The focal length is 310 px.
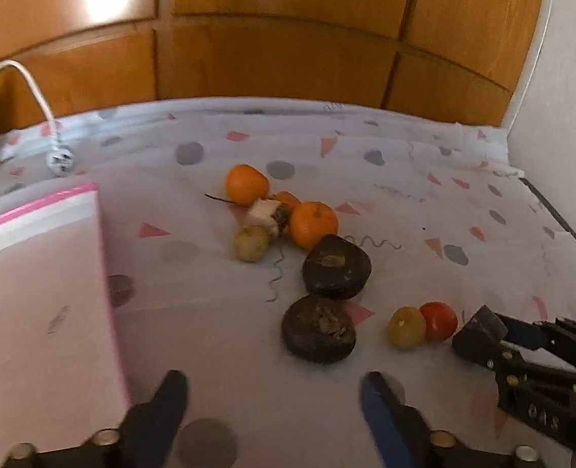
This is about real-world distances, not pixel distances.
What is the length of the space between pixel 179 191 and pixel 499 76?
710 millimetres

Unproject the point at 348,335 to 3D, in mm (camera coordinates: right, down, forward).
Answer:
(35, 57, 168)

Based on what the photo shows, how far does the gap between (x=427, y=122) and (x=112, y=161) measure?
54.1 centimetres

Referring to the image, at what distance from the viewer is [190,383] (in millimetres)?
146

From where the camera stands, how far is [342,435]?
137mm

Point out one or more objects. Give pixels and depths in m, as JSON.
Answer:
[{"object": "pink tray", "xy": [22, 344], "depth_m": 0.136}]

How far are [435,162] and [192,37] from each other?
15.43 inches

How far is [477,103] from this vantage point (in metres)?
0.56

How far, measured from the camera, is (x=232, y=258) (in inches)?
8.82

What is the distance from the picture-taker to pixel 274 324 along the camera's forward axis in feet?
0.61

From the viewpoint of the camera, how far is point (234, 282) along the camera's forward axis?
0.21m

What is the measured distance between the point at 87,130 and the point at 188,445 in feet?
1.36

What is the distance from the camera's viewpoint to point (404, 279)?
0.787 ft

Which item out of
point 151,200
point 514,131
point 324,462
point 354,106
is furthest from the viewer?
point 514,131

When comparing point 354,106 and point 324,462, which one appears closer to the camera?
point 324,462

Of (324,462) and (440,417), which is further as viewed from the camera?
(440,417)

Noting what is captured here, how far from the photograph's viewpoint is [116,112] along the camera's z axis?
36.2 cm

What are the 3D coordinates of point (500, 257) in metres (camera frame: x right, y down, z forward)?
(0.243, 0.015, 0.296)
